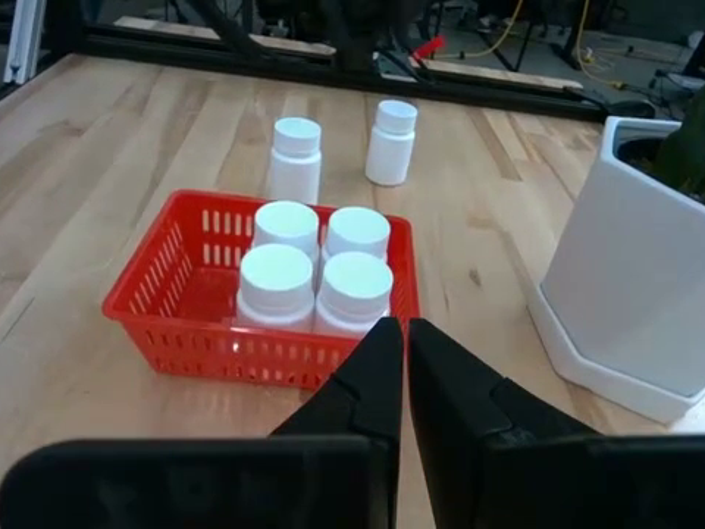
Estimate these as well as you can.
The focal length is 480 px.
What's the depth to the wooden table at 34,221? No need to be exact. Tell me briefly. The camera is 35 cm from the wooden table at 34,221.
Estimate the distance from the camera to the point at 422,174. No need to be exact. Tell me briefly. The depth is 48 cm.
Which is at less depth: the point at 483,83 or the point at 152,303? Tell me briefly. Looks like the point at 152,303.
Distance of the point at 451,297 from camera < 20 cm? no
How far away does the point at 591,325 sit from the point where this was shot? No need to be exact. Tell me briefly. About 28 cm.
